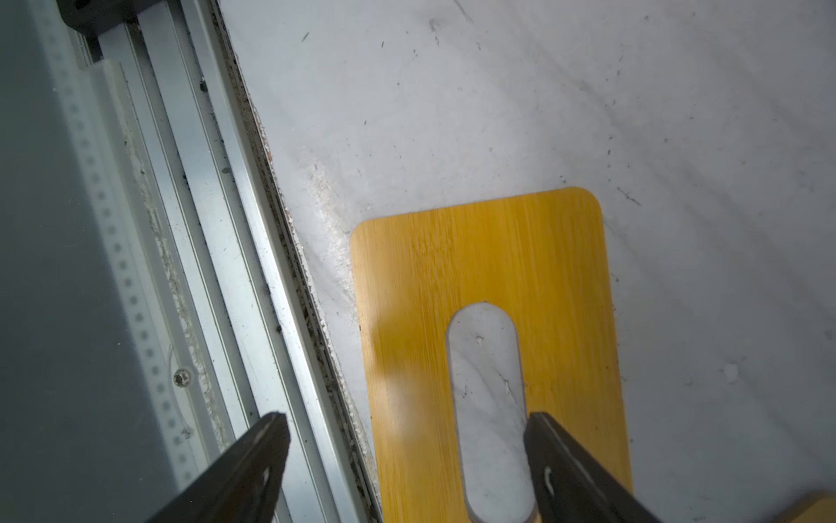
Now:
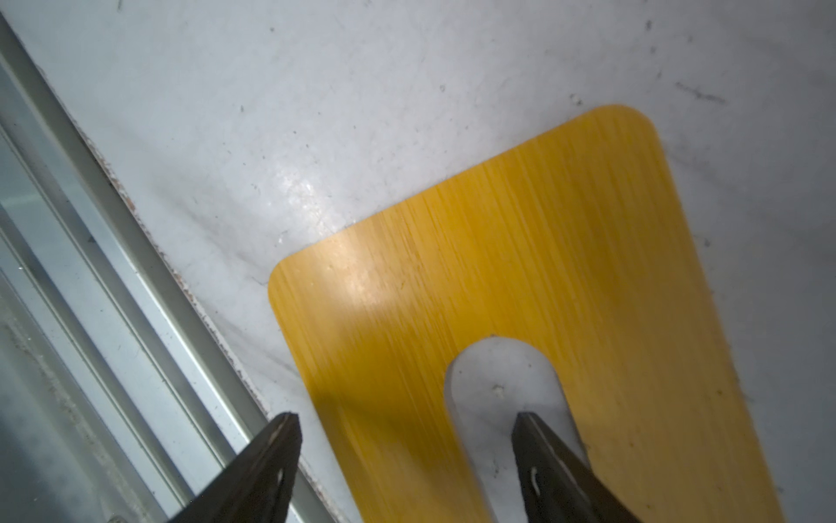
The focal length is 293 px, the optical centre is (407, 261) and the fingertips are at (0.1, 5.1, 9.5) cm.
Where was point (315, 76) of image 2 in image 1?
[417, 118]
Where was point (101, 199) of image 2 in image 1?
[247, 147]
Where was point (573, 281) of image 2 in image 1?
[539, 281]
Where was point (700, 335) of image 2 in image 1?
[603, 332]
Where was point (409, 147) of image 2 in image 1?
[462, 176]
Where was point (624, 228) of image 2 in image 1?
[573, 258]
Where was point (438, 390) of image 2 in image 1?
[443, 329]
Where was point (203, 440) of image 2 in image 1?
[265, 330]
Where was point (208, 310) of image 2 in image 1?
[301, 240]
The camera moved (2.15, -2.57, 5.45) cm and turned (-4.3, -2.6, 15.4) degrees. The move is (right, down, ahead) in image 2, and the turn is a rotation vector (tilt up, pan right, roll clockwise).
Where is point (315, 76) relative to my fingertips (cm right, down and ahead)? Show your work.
Same point in image 1: (417, 118)
Lens distortion: small
Corrected for the turn = (417, 118) rotated by (4.3, 2.6, -15.4) degrees = (388, 91)
Parallax in x = 388 − 315 = 73 px
Pixels from centre = 388 − 407 = -19 px
Depth = (focal length × move right − pixels from centre × move ahead) ÷ parallax = (293 × 2.15 − (-19) × 5.45) ÷ 73 = (629.95 − (-103.55)) ÷ 73 = 733.5 ÷ 73 = 10.0 cm
Right of the camera ≈ -3.2 cm
Down from the camera ≈ -5.9 cm
From the fingertips = (right, down, depth) − fingertips = (-3.2, -5.9, 10.0) − (0.1, 5.1, 9.5) = (-3.3, -11.0, 0.5) cm
Between the fingers? no
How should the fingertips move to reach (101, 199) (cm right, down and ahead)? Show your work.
Same point in image 1: (247, 147)
Lens distortion: small
Corrected for the turn = (247, 147) rotated by (4.3, 2.6, -15.4) degrees = (233, 170)
Parallax in x = 233 − 101 = 132 px
Pixels from centre = 233 − 407 = -174 px
Depth = (focal length × move right − pixels from centre × move ahead) ÷ parallax = (293 × 2.15 − (-174) × 5.45) ÷ 132 = (629.95 − (-948.3)) ÷ 132 = 1578.25 ÷ 132 = 12.0 cm
Right of the camera ≈ -12.6 cm
Down from the camera ≈ -2.4 cm
From the fingertips = (right, down, depth) − fingertips = (-12.6, -2.4, 12.0) − (0.1, 5.1, 9.5) = (-12.7, -7.5, 2.5) cm
Between the fingers? no
